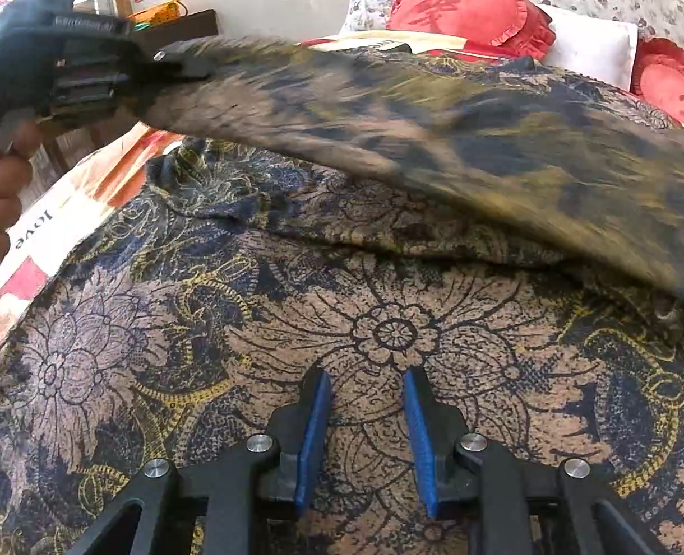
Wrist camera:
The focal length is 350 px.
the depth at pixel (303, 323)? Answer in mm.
134

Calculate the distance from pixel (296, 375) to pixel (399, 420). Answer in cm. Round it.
4

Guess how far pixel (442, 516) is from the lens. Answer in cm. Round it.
6

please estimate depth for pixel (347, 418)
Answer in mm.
102

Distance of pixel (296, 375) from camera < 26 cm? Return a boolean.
true

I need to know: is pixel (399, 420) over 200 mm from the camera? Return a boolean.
false

